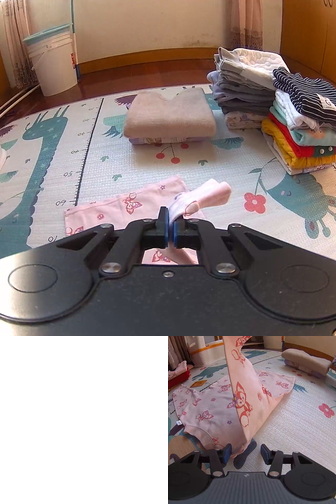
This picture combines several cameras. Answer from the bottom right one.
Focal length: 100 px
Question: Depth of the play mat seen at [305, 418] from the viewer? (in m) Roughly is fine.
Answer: The depth is 0.21 meters.

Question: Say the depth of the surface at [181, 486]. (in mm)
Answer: That's 34 millimeters.

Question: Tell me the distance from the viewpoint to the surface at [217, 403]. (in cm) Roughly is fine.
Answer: The depth is 26 centimeters.

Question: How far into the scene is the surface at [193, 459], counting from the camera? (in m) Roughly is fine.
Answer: Depth: 0.06 meters.

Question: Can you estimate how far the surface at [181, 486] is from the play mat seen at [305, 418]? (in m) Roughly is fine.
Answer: Just about 0.25 meters.

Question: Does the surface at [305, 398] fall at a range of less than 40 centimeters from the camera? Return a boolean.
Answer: true

